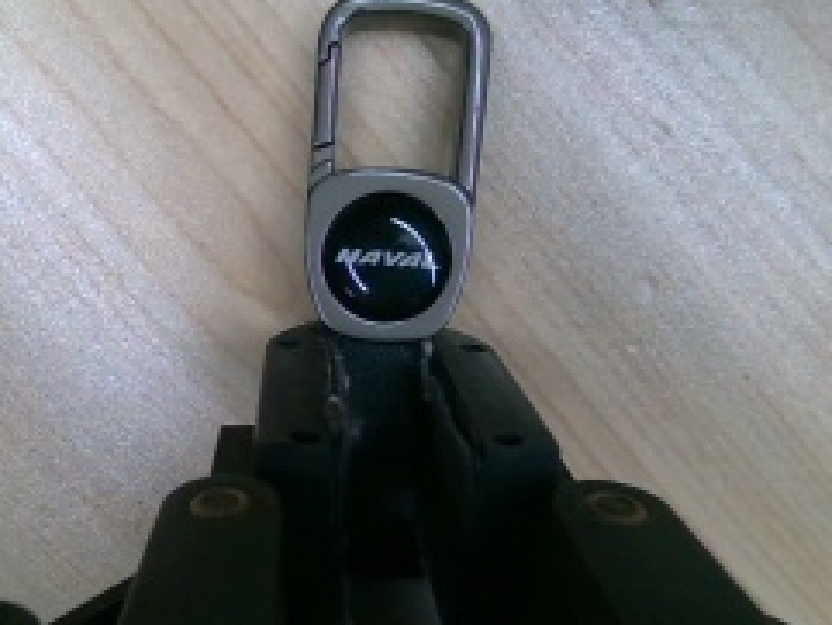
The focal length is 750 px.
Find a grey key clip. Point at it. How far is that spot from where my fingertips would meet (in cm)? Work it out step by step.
Where the fingertips would meet: at (368, 420), depth ≈ 11.2 cm
Grey key clip: at (395, 208), depth ≈ 7.8 cm
Ahead = object depth − fingertip depth = 7.8 − 11.2 = -3.4 cm
Right of the fingertips ≈ 0.0 cm
Down from the fingertips ≈ -2.4 cm
Distance = √(ahead² + right² + down²) = √((-3.4)² + 0.0² + (-2.4)²) = 4.2 cm
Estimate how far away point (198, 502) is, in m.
0.074
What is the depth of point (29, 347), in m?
0.105
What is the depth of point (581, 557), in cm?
6.5
